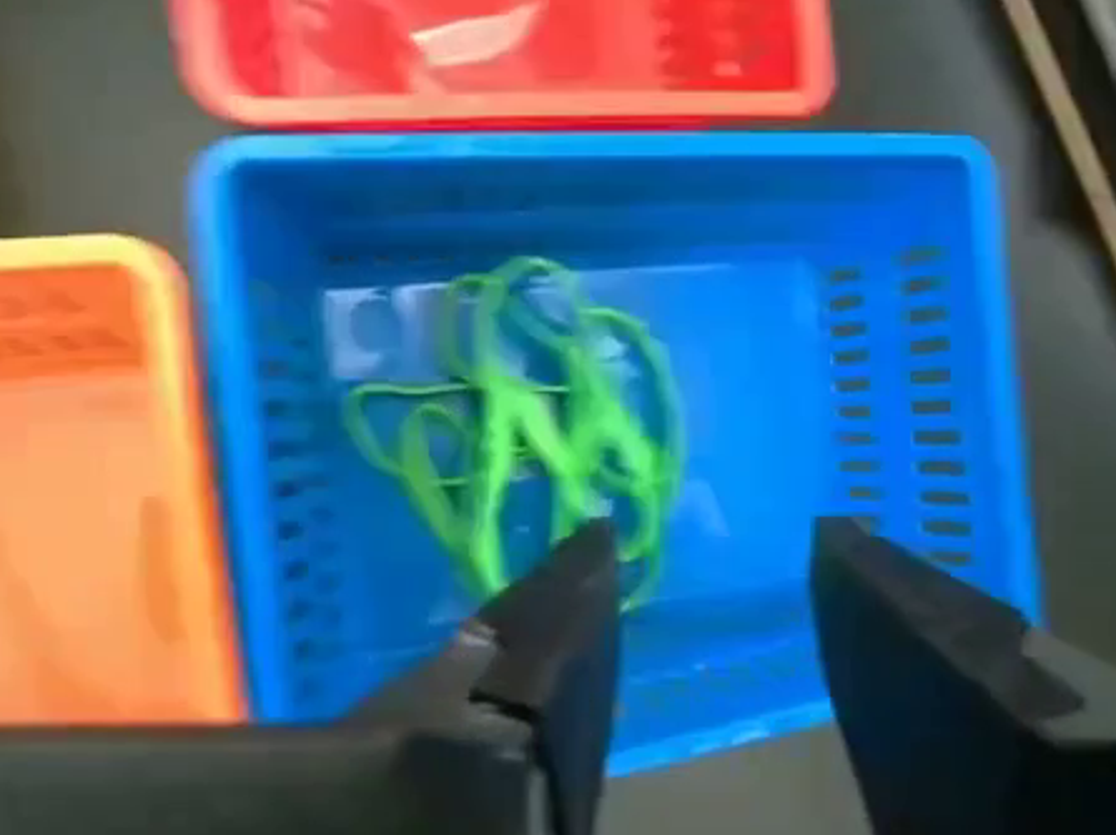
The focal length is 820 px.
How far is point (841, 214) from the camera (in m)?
0.193
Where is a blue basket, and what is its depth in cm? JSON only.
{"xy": [798, 249], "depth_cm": 21.4}
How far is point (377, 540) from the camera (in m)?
0.184
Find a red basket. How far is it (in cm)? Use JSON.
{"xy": [314, 51], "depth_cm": 18.1}
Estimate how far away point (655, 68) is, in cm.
20.4
